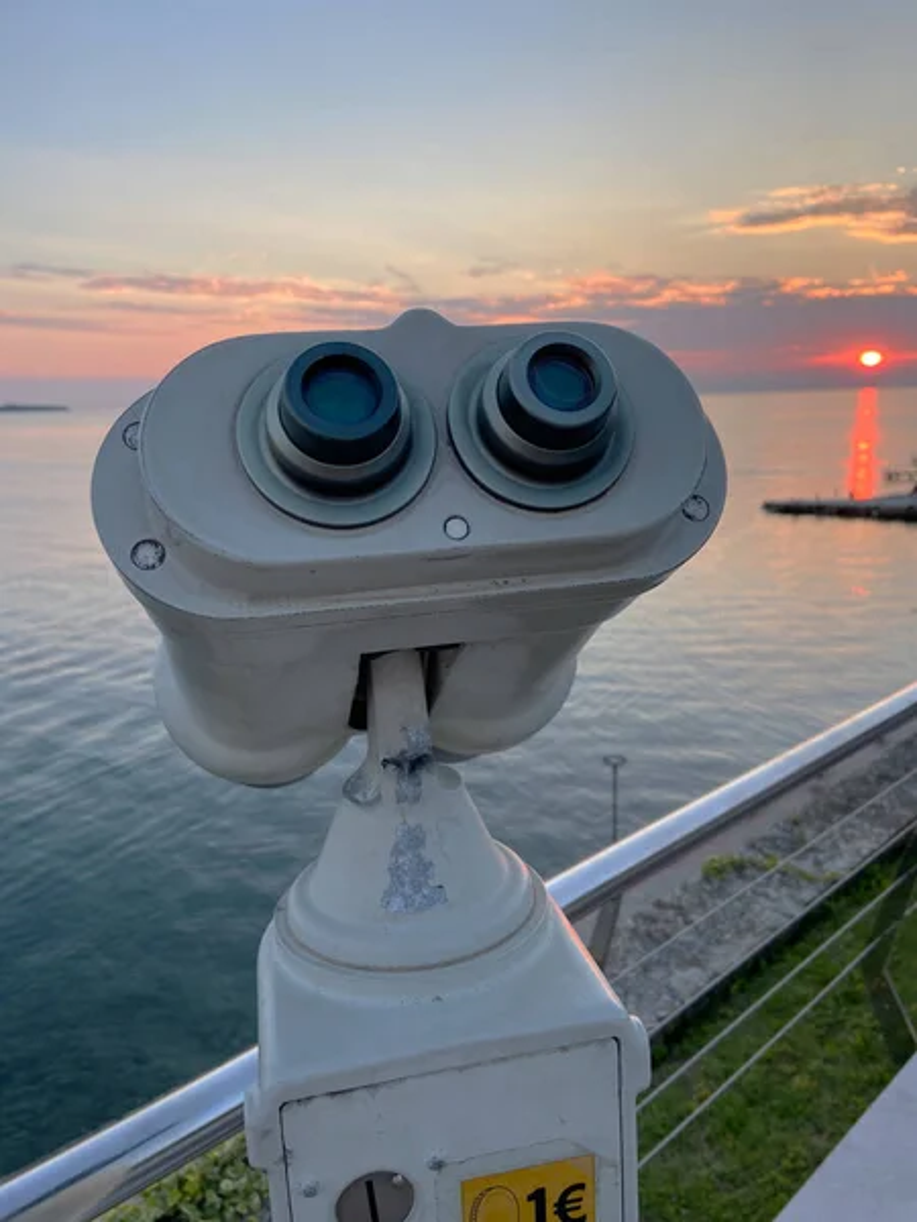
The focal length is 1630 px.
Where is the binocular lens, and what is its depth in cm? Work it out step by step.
Position in the image: (551, 408)
Opposite edges: (526, 477), (577, 337)
Size in the image = sqrt((577 - 526)^2 + (477 - 337)^2) = 149 px
True size ≈ 4.6 cm
Distance = focal length * true size / size in the image = 1630 * 4.6 / 149 = 50.3 cm
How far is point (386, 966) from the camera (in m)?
0.548
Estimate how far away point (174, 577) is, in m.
0.506
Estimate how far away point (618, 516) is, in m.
0.514
